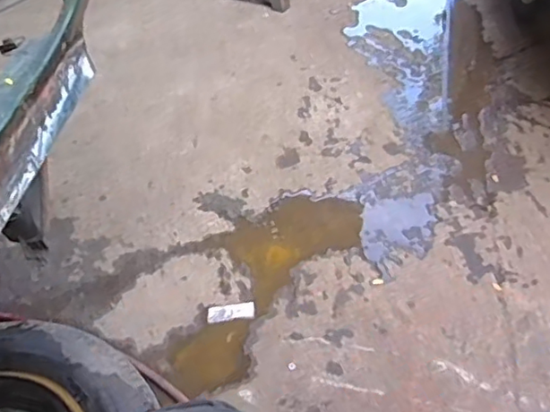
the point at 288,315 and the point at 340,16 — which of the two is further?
the point at 340,16

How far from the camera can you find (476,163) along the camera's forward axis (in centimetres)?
136.0

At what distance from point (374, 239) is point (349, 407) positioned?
0.390 meters

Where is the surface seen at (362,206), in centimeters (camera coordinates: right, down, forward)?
(19.5, 0.1, 131.8)

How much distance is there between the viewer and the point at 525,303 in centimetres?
110.8

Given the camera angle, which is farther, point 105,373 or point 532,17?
point 532,17

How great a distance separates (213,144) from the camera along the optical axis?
149.1 centimetres

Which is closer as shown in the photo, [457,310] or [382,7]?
[457,310]

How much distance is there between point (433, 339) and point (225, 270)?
0.428 meters

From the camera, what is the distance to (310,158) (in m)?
1.410

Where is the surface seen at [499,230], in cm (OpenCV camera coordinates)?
(47.1, 5.2, 124.0)

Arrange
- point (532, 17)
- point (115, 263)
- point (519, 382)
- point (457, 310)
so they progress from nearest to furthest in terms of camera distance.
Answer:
1. point (519, 382)
2. point (457, 310)
3. point (115, 263)
4. point (532, 17)

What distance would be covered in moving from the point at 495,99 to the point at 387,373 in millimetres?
856

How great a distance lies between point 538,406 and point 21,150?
87.1 centimetres

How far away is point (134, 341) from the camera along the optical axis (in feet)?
3.598

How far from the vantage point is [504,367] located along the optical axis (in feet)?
3.362

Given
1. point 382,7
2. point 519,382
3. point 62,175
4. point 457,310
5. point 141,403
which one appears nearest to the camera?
point 141,403

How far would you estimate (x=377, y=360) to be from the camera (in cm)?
103.7

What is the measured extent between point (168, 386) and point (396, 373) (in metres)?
0.396

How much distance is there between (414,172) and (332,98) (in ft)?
1.154

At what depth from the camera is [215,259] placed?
48.35 inches

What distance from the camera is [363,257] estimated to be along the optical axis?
121.8 cm

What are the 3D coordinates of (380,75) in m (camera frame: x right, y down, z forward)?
(0.297, -0.367, 1.664)
